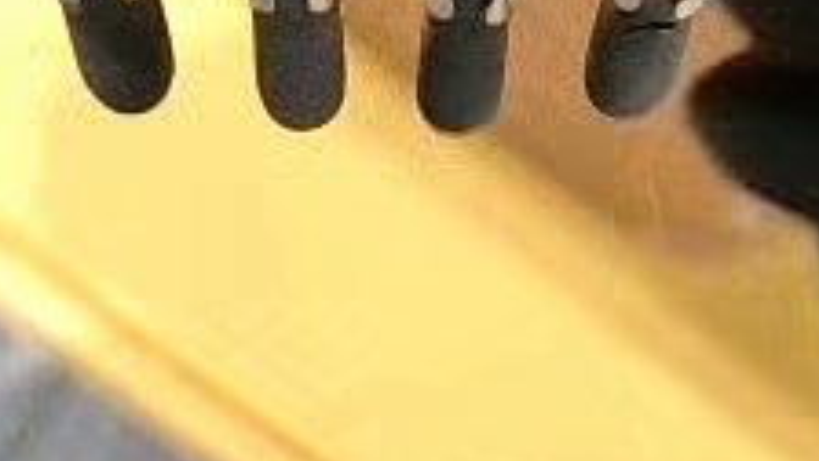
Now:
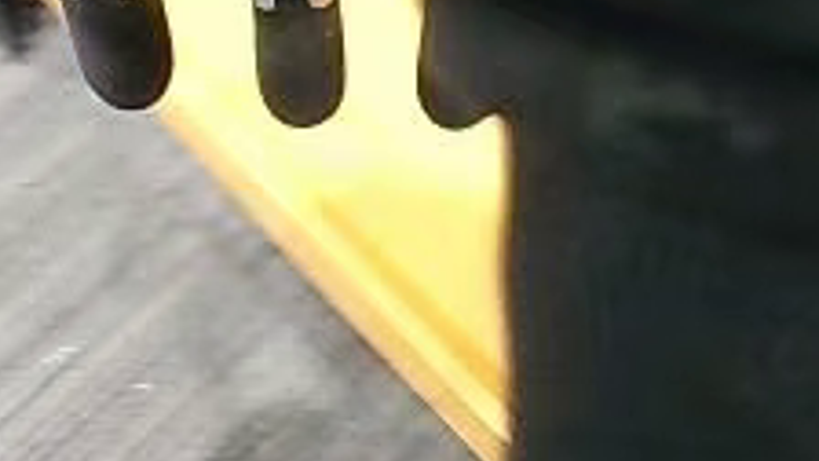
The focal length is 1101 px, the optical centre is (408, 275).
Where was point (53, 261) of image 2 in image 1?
out of view
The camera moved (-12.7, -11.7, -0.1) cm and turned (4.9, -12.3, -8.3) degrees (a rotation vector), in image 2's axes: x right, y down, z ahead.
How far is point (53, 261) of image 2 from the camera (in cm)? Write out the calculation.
Match in image 1: out of view, so can't triangulate
Estimated depth ≈ 62.3 cm
